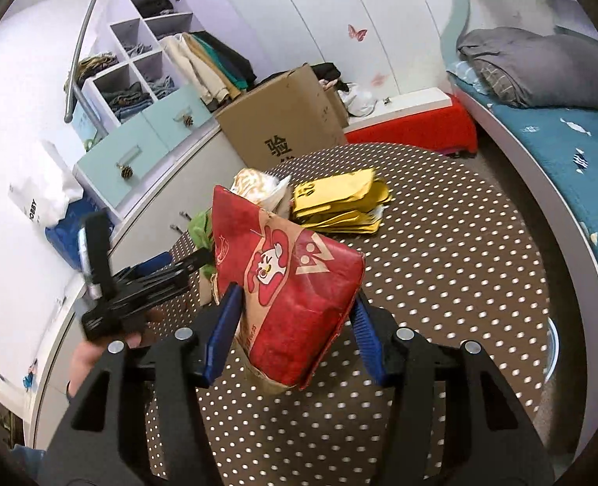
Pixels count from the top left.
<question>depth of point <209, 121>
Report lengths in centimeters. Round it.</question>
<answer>Roughly 109 centimeters.</answer>
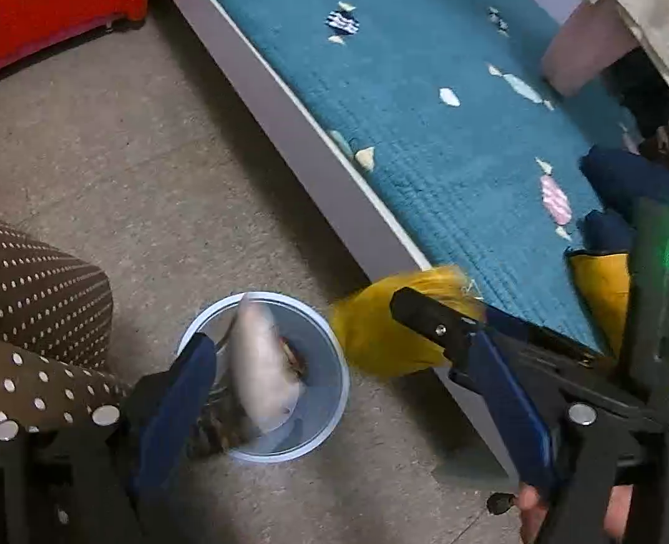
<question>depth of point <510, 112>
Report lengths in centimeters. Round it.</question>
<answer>Roughly 64 centimeters.</answer>
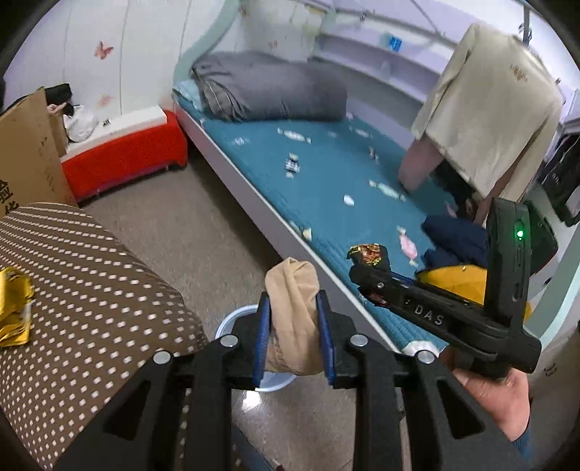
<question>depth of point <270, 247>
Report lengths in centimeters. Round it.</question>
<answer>Roughly 108 centimeters.</answer>
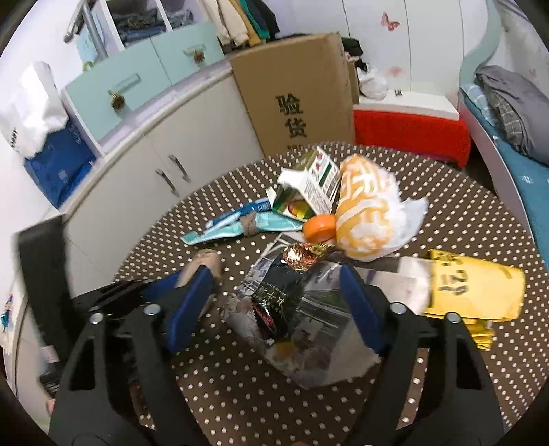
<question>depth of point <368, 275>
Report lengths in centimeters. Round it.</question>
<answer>Roughly 12 centimeters.</answer>
